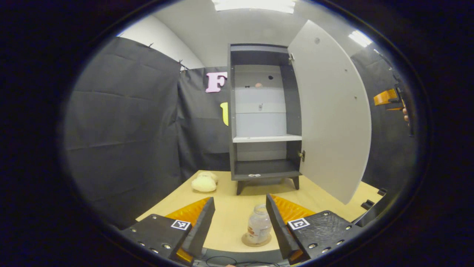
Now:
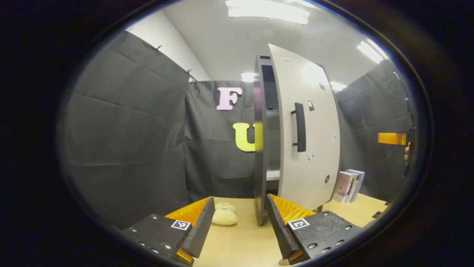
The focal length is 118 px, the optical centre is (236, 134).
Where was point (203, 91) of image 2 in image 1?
[193, 77]
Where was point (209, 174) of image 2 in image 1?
[199, 150]
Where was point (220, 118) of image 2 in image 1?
[209, 99]
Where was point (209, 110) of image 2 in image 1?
[198, 93]
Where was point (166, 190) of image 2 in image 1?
[161, 165]
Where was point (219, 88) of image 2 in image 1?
[208, 73]
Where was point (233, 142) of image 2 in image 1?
[220, 119]
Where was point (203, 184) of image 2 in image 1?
[194, 160]
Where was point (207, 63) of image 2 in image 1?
[200, 51]
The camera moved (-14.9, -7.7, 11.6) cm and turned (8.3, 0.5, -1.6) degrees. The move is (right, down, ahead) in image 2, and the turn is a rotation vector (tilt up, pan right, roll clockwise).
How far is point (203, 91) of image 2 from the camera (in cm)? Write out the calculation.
Same point in image 1: (193, 77)
Lens distortion: too large to triangulate
Depth by eye ≈ 129.0 cm
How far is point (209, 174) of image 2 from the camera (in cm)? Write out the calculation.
Same point in image 1: (199, 150)
Lens distortion: too large to triangulate
Depth by eye ≈ 102.4 cm
